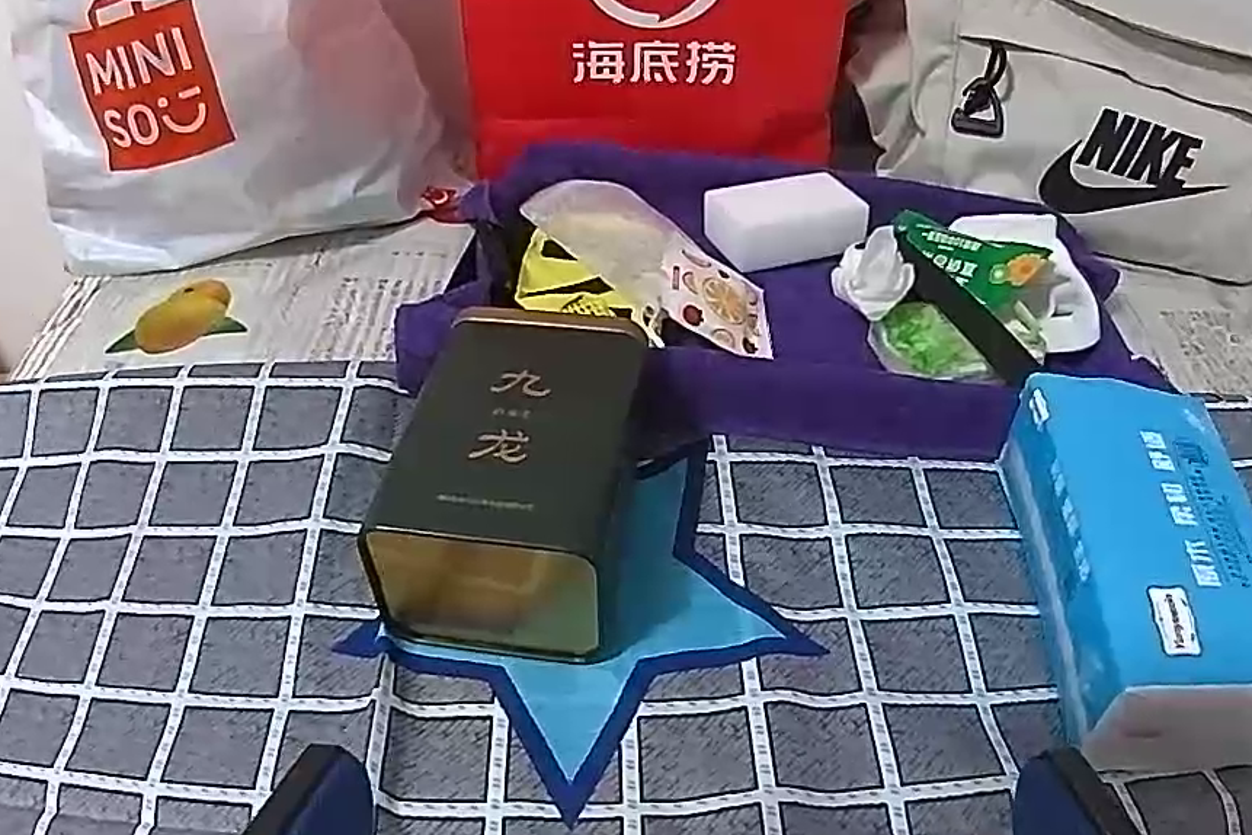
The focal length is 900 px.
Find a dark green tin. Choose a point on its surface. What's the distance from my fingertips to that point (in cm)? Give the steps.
Where the fingertips would meet: pixel (692, 747), depth ≈ 13.1 cm
Dark green tin: pixel (503, 486), depth ≈ 28.1 cm
Forward = object depth - fingertip depth = 28.1 - 13.1 = 15.0 cm
Right of the fingertips ≈ -6.0 cm
Down from the fingertips ≈ -4.4 cm
Straight-line distance = √(forward² + right² + down²) = √(15.0² + (-6.0)² + (-4.4)²) = 16.7 cm
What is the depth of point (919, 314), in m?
0.42
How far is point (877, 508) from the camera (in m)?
0.37
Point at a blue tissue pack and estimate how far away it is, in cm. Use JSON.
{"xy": [1150, 573], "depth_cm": 27.7}
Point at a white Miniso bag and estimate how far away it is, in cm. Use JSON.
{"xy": [183, 0], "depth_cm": 33.5}
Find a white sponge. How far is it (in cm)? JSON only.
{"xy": [785, 220], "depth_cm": 46.6}
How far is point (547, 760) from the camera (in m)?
0.28
